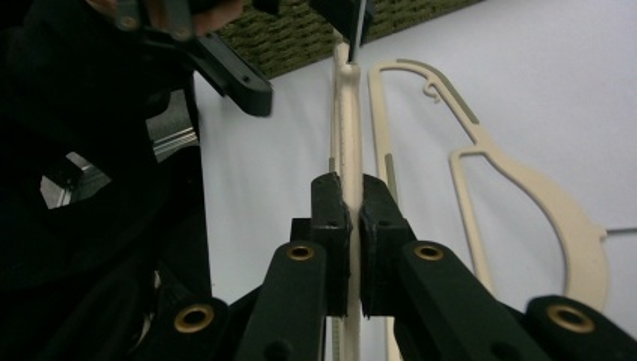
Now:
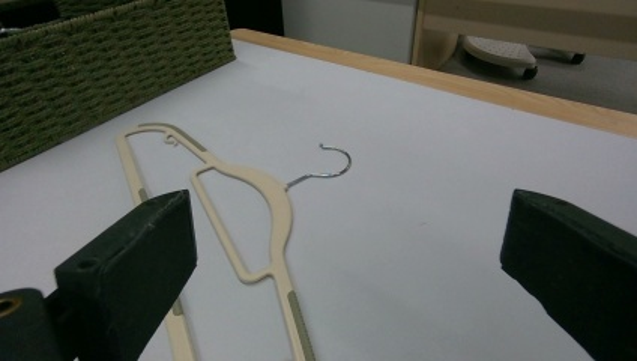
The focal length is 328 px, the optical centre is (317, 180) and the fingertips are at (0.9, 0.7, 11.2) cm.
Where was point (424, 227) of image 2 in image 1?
out of view
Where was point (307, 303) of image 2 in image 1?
out of view
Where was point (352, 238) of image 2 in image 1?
out of view
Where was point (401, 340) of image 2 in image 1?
out of view
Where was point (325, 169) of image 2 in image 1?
out of view
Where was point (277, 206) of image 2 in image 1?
[581, 263]
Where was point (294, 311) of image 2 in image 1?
out of view
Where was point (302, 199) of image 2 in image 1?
[627, 269]
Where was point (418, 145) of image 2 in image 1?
out of view
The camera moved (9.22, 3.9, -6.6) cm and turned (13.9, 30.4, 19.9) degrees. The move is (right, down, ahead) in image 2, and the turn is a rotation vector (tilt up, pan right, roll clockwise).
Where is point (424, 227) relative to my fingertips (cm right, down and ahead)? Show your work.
In image 1: out of view, so can't triangulate
Depth: about 26.6 cm
Right of the camera = (x - centre x) * depth / focal length = (424 - 317) * 26.6 / 328 = 8.7 cm
Down from the camera = (y - centre y) * depth / focal length = (227 - 180) * 26.6 / 328 = 3.8 cm
From the fingertips = (right, down, depth) - fingertips = (8.7, 3.8, 26.6) - (0.9, 0.7, 11.2) = (7.8, 3.1, 15.4) cm
Would the fingertips close on that exact spot? no
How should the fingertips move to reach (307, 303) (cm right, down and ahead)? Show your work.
In image 1: out of view, so can't triangulate
Depth: about 22.5 cm
Right of the camera = (x - centre x) * depth / focal length = (307 - 317) * 22.5 / 328 = -0.7 cm
Down from the camera = (y - centre y) * depth / focal length = (303 - 180) * 22.5 / 328 = 8.4 cm
From the fingertips = (right, down, depth) - fingertips = (-0.7, 8.4, 22.5) - (0.9, 0.7, 11.2) = (-1.6, 7.7, 11.3) cm
Would the fingertips close on that exact spot? no
